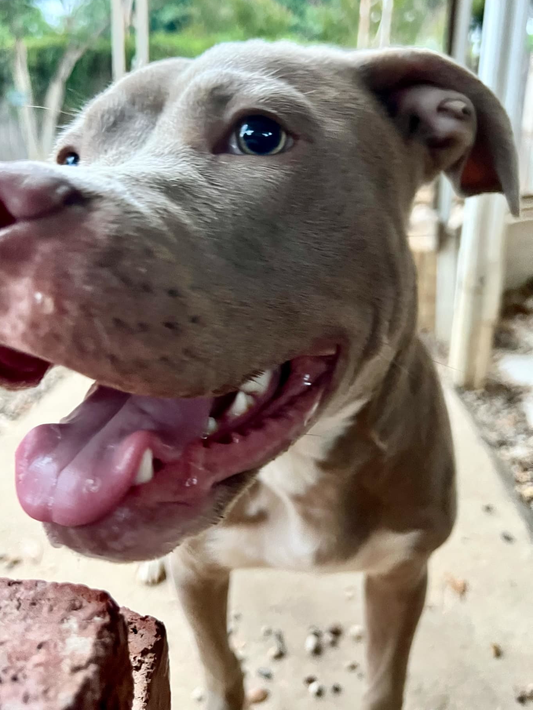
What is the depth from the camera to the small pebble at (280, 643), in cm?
60.7
